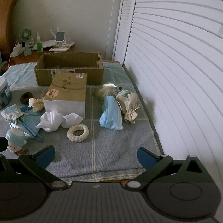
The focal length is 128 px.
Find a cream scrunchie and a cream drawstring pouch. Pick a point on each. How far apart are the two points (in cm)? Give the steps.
Cream scrunchie: pixel (78, 130), depth ≈ 29.0 cm
Cream drawstring pouch: pixel (128, 104), depth ≈ 30.4 cm
Difference in the image plane ≈ 13.5 cm
Depth difference = 30.4 - 29.0 = 1.4 cm
Straight-line distance = √(difference in the image plane² + depth difference²) = √(13.5² + 1.4²) = 13.6 cm
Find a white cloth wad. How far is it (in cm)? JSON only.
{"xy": [53, 121], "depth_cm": 25.9}
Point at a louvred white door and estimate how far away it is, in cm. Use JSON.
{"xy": [178, 85], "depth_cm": 22.4}
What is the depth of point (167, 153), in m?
0.257
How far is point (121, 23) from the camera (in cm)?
71.7
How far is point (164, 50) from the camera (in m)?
0.257
